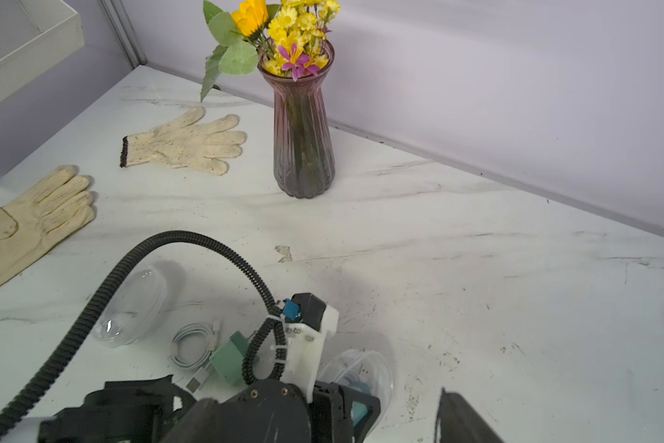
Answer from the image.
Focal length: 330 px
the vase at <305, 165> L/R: Left
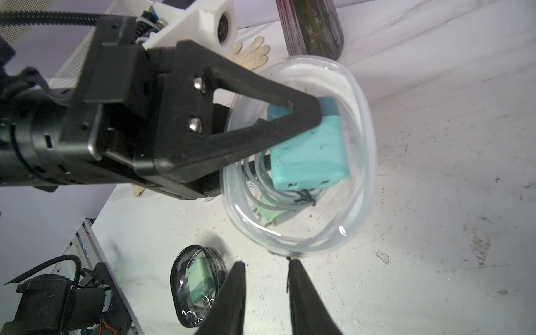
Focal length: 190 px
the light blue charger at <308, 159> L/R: Right
